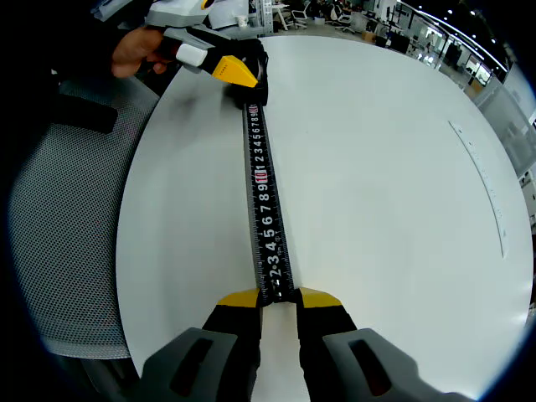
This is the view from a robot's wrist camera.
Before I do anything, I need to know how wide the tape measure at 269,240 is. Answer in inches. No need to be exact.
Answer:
1 in.
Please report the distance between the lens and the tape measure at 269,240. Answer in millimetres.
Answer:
128 mm.
